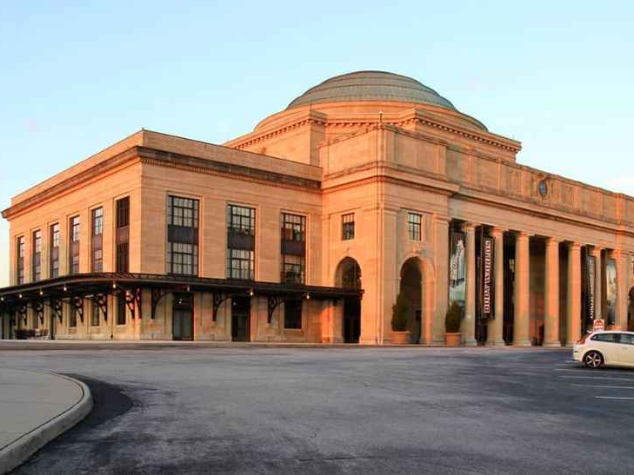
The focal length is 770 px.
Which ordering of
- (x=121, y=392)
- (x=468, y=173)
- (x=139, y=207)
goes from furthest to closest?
(x=468, y=173)
(x=139, y=207)
(x=121, y=392)

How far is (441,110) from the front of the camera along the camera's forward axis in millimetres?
70272

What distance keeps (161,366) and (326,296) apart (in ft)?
119

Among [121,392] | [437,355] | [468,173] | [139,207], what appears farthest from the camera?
[468,173]

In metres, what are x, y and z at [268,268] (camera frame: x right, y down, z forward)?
(-3.71, 2.38, 58.84)

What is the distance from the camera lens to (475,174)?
6586 centimetres

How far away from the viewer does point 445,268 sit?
203 feet

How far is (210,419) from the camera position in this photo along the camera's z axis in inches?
454

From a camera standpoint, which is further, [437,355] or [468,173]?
[468,173]

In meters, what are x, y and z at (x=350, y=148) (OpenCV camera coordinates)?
(2.66, -6.96, 60.50)

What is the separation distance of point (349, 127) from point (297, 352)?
115ft

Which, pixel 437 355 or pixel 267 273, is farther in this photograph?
pixel 267 273

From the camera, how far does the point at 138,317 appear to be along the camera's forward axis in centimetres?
5128

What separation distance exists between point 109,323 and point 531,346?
36.8 meters

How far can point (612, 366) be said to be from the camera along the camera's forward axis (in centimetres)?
3028

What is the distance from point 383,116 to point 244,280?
22.5 m

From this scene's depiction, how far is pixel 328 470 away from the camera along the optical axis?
7972 millimetres

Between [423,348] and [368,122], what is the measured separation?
2712 centimetres

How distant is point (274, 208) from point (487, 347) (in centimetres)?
1902

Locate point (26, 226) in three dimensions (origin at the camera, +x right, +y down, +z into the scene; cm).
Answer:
(-2796, -109, 7475)

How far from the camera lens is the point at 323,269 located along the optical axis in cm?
6222

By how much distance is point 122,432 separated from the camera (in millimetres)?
10338

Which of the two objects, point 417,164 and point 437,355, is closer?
point 437,355
